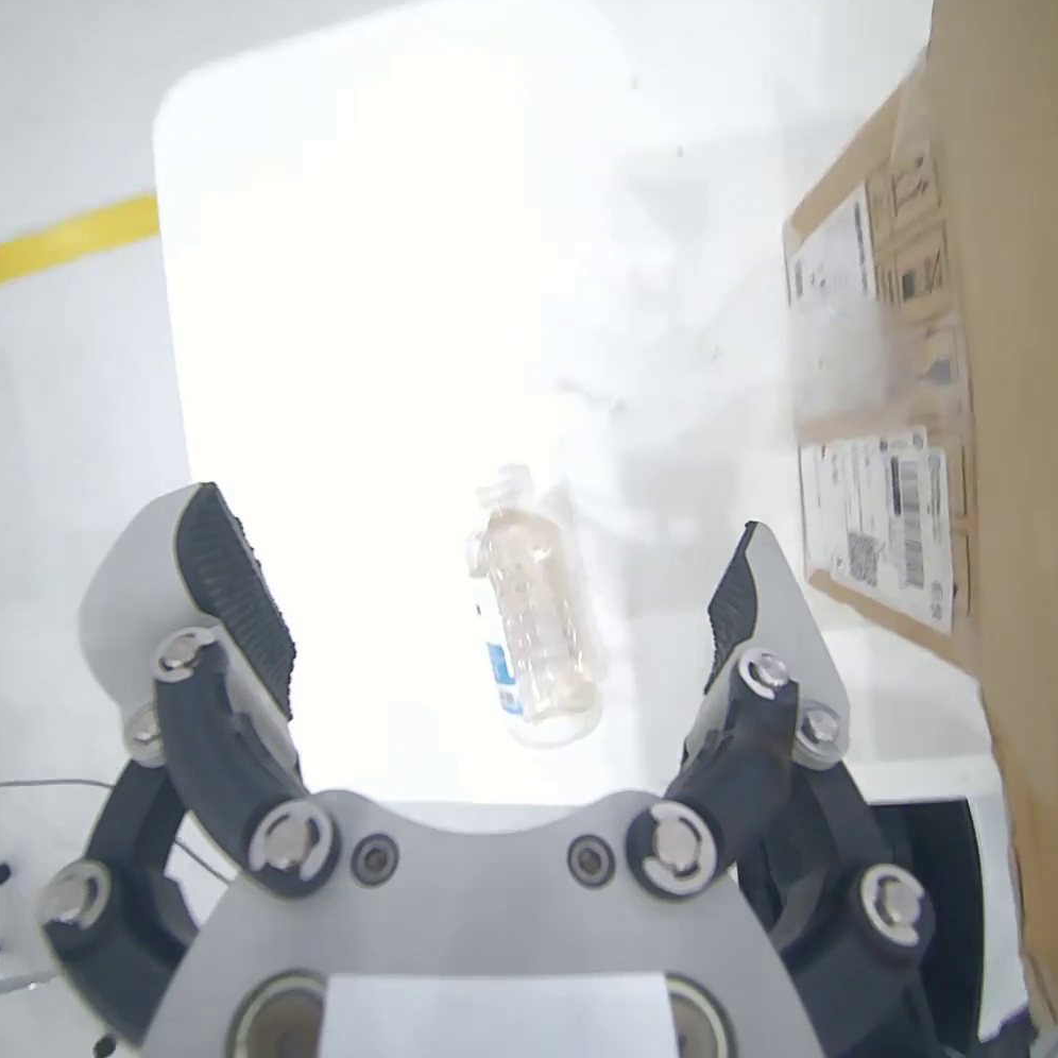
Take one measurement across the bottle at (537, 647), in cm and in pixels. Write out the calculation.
True size ~ 20.4 cm
Edge pixels: (497, 478), (560, 744)
Apparent size = sqrt((560 - 497)**2 + (744 - 478)**2) = 273 px
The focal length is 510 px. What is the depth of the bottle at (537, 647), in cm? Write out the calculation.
Distance = focal length * true size / apparent size = 510 * 20.4 / 273 = 38.1 cm
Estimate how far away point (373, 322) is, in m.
0.37
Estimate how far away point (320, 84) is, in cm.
35.7
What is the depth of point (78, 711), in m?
1.20
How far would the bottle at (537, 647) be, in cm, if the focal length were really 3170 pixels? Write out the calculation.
Distance = focal length * true size / apparent size = 3170 * 20.4 / 273 = 236.9 cm
